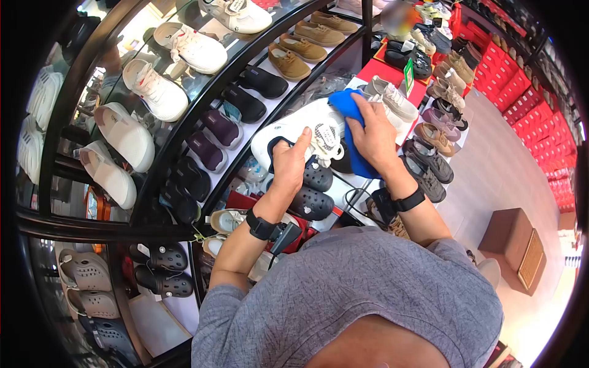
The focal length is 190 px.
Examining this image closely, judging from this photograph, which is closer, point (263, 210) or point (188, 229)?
point (263, 210)

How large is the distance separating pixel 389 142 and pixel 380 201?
0.395ft

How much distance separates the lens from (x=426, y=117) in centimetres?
70.1

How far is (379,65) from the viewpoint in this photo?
0.936 meters

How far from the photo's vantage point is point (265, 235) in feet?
1.061

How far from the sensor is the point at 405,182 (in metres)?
0.297

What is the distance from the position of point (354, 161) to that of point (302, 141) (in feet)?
0.417

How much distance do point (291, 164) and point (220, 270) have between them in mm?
228

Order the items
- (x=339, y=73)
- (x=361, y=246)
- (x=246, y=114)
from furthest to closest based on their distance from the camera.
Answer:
(x=339, y=73)
(x=246, y=114)
(x=361, y=246)

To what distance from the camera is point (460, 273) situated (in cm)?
14.7

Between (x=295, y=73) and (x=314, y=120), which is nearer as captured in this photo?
(x=314, y=120)

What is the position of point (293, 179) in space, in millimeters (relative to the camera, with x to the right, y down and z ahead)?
(-14, -16, 310)

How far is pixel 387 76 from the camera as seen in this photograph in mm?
932

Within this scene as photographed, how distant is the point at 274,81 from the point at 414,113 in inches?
20.74

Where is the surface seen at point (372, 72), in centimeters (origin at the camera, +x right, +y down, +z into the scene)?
(44.2, -73.4, 96.7)

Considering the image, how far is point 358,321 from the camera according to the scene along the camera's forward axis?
0.151 m

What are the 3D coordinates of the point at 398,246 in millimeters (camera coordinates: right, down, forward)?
(127, 77, 220)

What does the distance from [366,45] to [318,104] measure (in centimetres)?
77.4

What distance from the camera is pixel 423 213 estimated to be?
29.6cm

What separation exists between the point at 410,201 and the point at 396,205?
0.100 feet

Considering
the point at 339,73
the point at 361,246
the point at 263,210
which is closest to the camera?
the point at 361,246

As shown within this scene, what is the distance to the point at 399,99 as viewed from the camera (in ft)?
1.874

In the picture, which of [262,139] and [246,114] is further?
[246,114]
